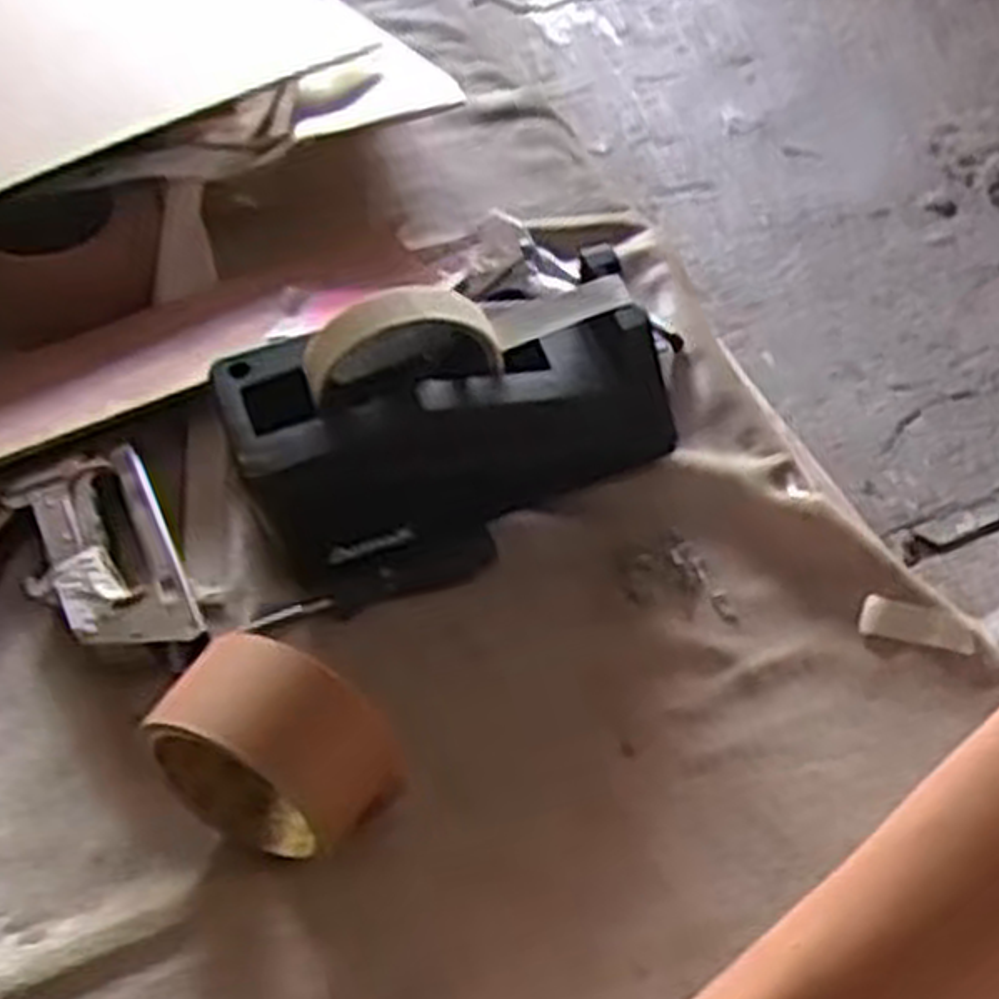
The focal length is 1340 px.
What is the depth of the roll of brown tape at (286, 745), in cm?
54.2
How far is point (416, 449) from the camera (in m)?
0.589
